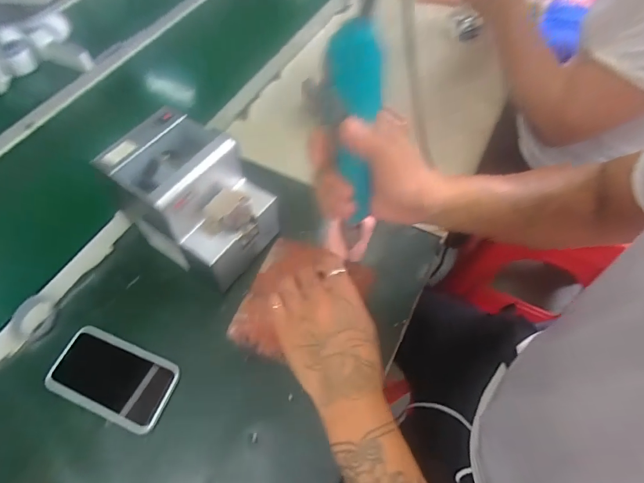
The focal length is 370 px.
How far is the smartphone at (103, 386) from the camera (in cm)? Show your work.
Edge pixels: (61, 353), (166, 405)
Real size across the view ≈ 13.6 cm
Size in the image = √((166 − 61)² + (405 − 353)²) = 117 px
Depth = focal length × real size / size in the image = 370 × 13.6 / 117 = 43.0 cm
